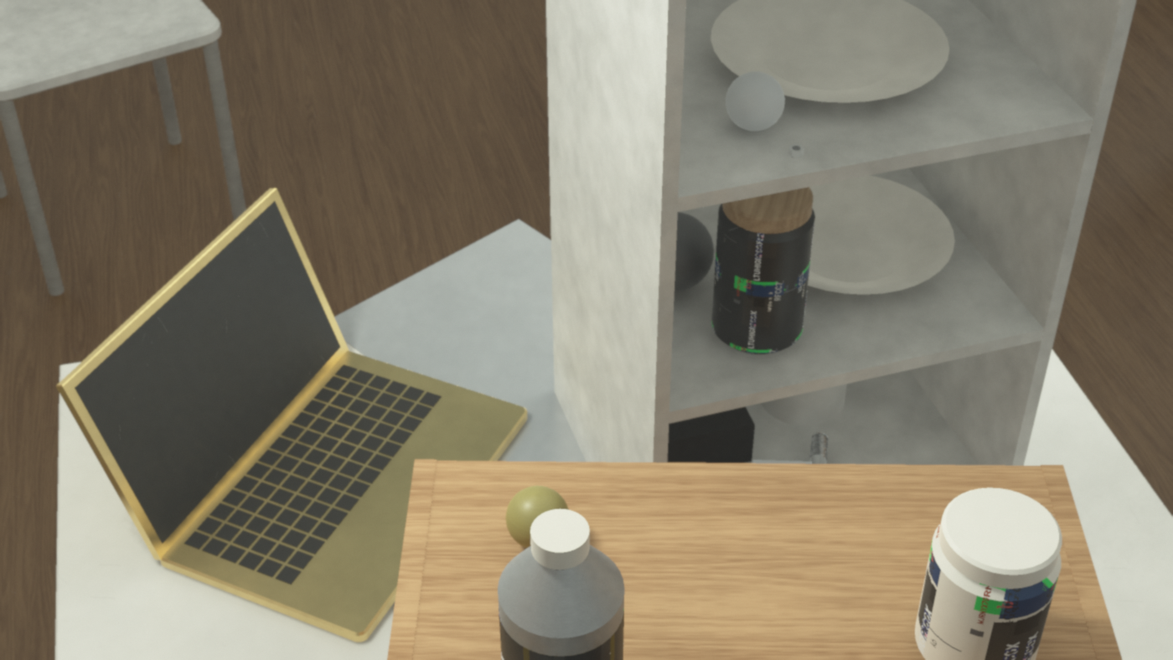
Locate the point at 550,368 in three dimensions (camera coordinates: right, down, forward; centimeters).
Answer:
(-3.6, 3.8, 159.6)

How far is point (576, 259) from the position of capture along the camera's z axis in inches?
54.08

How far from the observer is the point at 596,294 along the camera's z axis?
1.330 meters

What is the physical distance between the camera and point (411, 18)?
3.883 meters

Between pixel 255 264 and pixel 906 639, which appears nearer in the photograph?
pixel 906 639

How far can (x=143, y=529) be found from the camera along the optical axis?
137.0cm

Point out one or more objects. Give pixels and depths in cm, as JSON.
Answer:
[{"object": "jar", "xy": [762, 270], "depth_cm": 122.3}, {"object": "bottle", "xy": [561, 595], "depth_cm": 81.4}]

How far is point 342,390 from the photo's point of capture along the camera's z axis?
155.2 cm

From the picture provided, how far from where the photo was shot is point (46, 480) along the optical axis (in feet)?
8.777

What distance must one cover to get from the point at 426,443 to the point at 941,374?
0.489 meters

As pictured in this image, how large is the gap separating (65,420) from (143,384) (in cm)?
21.7

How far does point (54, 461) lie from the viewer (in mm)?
2709

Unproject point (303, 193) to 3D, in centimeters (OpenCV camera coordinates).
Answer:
(-58.6, -28.2, 331.4)

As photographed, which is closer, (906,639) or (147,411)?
(906,639)

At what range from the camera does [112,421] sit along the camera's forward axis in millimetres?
1337

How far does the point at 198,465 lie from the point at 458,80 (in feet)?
7.672

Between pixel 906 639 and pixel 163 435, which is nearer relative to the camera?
pixel 906 639

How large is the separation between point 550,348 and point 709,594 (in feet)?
2.215
